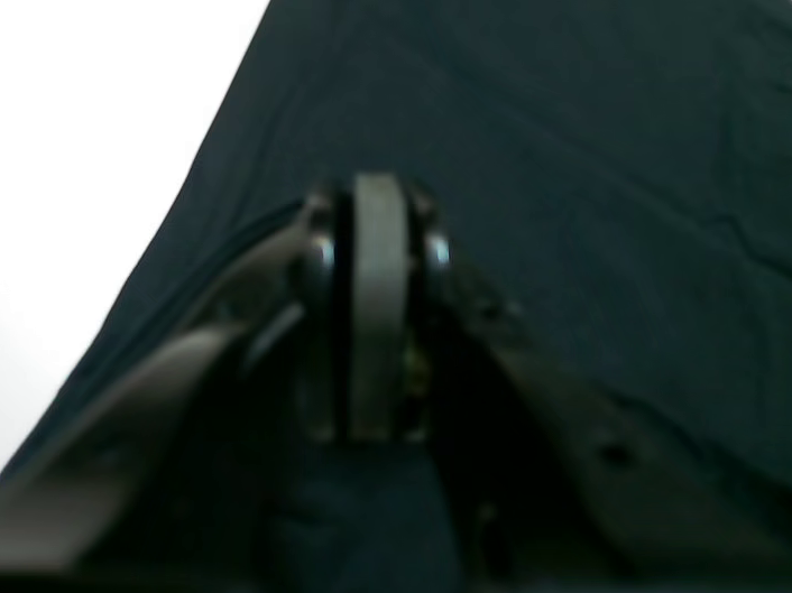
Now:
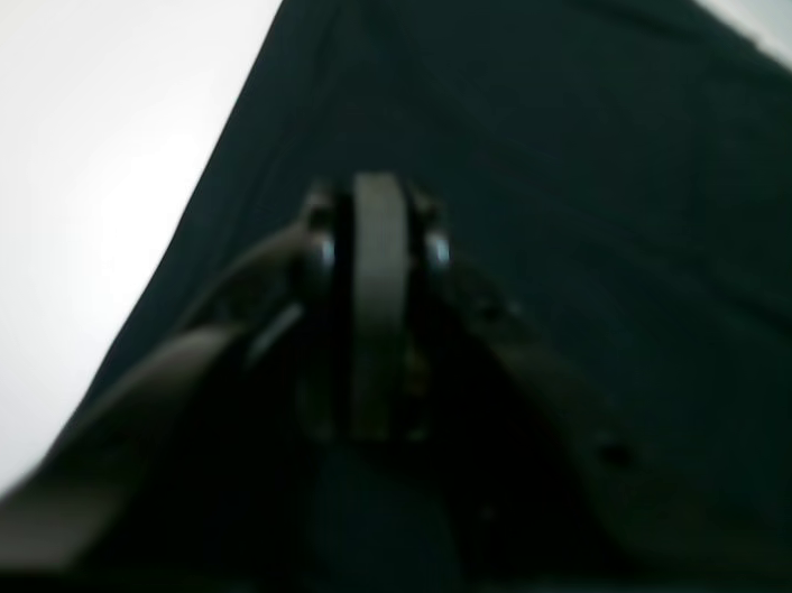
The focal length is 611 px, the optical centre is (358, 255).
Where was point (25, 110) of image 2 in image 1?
[27, 52]
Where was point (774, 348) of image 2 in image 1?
out of view
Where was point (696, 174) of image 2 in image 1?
[725, 130]
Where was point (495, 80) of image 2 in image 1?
[517, 29]
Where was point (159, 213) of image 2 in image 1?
[170, 161]
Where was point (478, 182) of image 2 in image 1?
[501, 134]
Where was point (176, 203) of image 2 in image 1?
[188, 151]
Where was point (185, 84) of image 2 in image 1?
[195, 28]
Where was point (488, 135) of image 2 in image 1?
[511, 86]
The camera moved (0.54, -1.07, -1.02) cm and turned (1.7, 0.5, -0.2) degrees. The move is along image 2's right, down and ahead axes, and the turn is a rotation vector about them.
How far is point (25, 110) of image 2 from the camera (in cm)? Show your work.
Match in image 1: (27, 52)
Lens distortion: small
Corrected for the turn = (27, 52) rotated by (-1.7, -0.5, 0.2) degrees = (24, 70)
Shift in y = 70 - 110 = -40 px
Pixels from centre = 70 - 255 = -185 px
Depth = (focal length · move down - pixels from centre · move ahead) / shift = (611 · (-1.07) - (-185) · (-1.02)) / (-40) = (-653.77 - 188.7) / (-40) = -842.47 / (-40) = 21.1 cm
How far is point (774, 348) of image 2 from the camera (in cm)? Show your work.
Match in image 1: out of view, so can't triangulate
Depth by eye ≈ 32.4 cm
